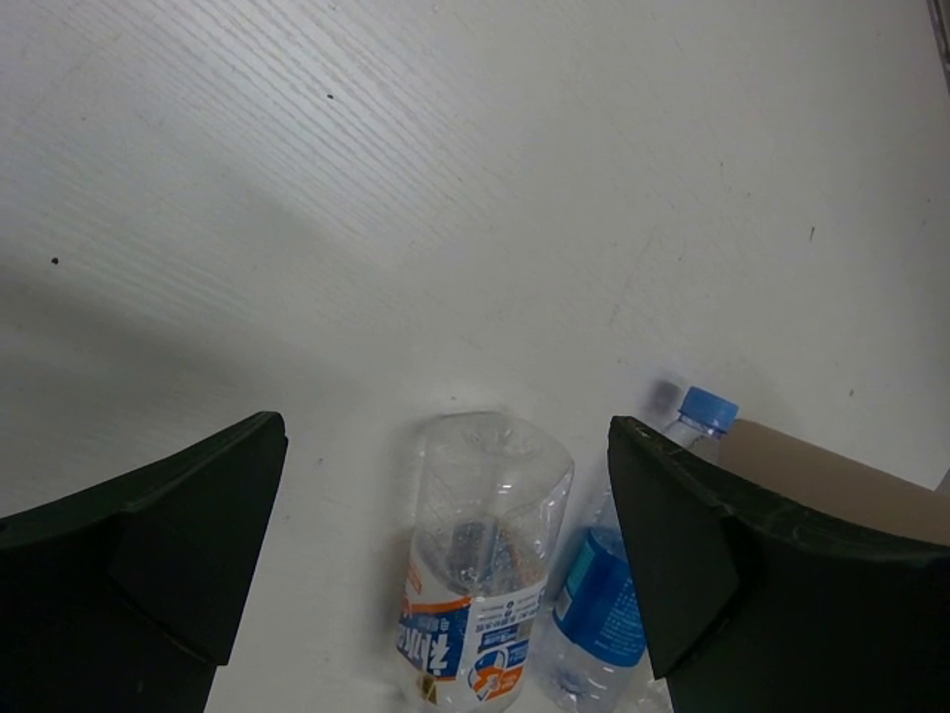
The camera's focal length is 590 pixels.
Input: Suppose the gripper grabbed at its current spot and missed the cap at (704,407); from the camera's view, was the miss to the right or left of the cap at (704,407)?
Output: Left.
Input: Suppose the cap at (704,407) gets nudged to the left in the picture; would it end up more centred?
Output: Yes.
